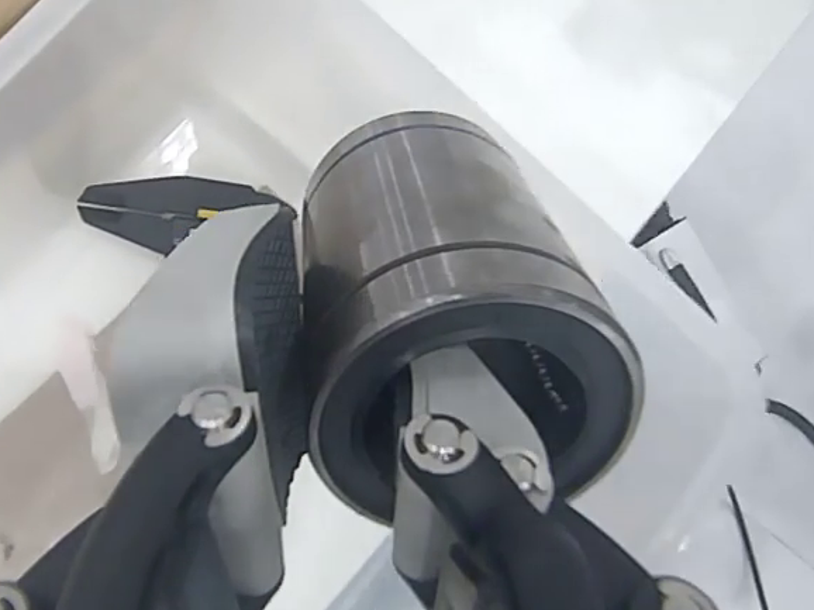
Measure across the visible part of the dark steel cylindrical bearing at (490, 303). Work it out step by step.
True size ~ 5.1 cm
Edges: (300, 331), (598, 288)
Size in the image = sqrt((598 - 300)**2 + (331 - 288)**2) = 301 px
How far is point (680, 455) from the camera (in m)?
0.176
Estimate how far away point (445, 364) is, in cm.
10.7
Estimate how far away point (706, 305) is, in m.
0.968
